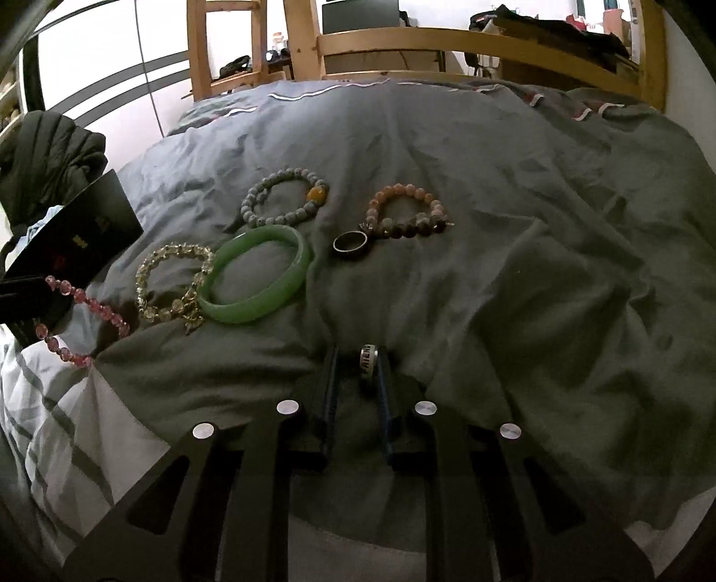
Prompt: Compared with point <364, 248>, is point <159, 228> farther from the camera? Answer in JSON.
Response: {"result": true}

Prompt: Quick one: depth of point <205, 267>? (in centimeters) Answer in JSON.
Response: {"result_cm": 15}

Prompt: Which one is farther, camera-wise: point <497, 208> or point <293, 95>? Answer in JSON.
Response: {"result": "point <293, 95>"}

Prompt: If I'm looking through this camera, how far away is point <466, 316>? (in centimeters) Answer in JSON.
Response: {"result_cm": 10}

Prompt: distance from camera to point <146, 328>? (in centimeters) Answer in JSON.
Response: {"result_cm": 12}

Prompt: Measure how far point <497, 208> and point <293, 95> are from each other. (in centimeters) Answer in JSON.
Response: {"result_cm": 46}

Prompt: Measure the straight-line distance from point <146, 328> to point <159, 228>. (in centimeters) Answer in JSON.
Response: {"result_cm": 10}

